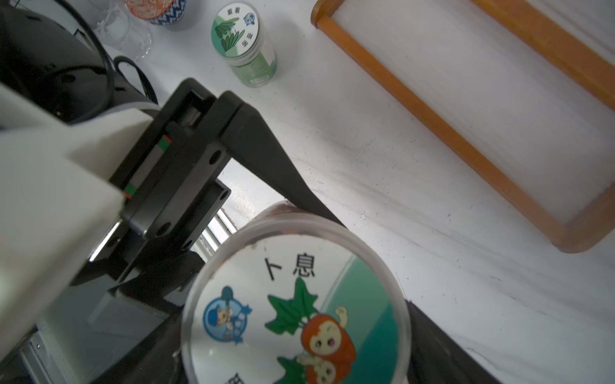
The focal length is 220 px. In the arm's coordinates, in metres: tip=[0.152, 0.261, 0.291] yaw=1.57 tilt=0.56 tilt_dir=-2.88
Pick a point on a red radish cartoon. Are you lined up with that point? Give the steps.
Red radish cartoon: pixel (299, 309)
Where the gripper would land: (300, 314)
Error right in the picture ≈ 0.004 m
Error up in the picture ≈ 0.013 m
Picture right, in the arm's axes = (cos(yaw), sin(yaw)) = (cos(1.57), sin(1.57)) = (0.001, 1.000)
Picture up, in the arm's axes = (-sin(yaw), cos(yaw)) = (-1.000, 0.001)
Move = error right × picture right + error up × picture up = 0.004 × (0.001, 1.000) + 0.013 × (-1.000, 0.001) = (-0.013, 0.004) m
Target = tip + move = (0.152, 0.261) + (-0.013, 0.004) = (0.139, 0.265) m
Length of the move = √((-0.013)² + 0.004²) = 0.014 m
Lined up (within 0.02 m)? 0.014 < 0.02, so yes
